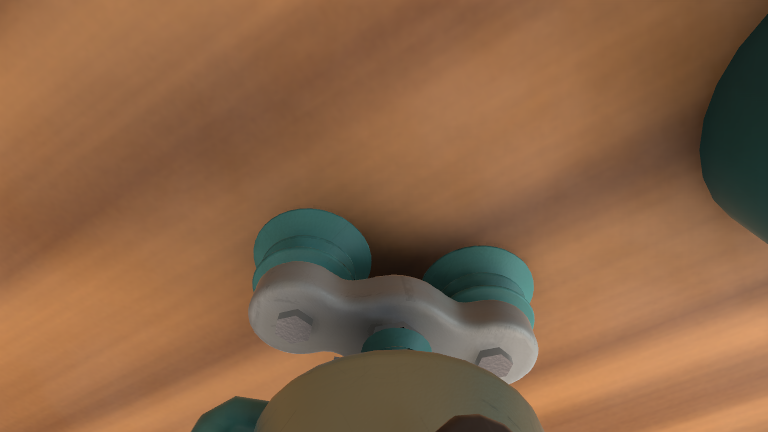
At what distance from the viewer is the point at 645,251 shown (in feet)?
0.39

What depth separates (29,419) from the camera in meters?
0.16

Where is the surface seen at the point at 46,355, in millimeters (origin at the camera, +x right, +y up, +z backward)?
(-111, -46, -143)

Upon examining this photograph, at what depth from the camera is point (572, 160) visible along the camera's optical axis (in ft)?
0.35

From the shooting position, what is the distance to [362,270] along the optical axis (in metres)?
0.12

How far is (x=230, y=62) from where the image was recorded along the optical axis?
0.10 m

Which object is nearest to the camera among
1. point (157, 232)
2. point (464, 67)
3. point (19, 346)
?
point (464, 67)

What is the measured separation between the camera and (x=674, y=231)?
0.12 metres

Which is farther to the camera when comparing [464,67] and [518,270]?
[518,270]

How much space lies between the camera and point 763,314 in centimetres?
12.9

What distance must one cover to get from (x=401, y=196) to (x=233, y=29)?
5.4 centimetres

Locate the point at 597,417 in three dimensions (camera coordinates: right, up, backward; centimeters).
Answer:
(7.5, -7.1, -15.3)

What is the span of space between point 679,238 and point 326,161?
0.315 ft

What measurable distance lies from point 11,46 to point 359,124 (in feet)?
0.26

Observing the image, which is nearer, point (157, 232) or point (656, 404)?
point (157, 232)

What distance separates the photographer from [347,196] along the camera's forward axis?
0.11 m

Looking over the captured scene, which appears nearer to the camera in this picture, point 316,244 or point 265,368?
point 316,244

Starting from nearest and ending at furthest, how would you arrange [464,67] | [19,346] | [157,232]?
[464,67] < [157,232] < [19,346]

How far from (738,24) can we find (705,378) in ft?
0.36

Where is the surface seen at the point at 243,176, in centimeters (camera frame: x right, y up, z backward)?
(-3.6, 1.0, -11.0)

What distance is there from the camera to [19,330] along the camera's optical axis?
137 mm

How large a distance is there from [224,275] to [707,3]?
13.3 cm

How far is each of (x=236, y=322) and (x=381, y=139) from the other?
7.4 centimetres
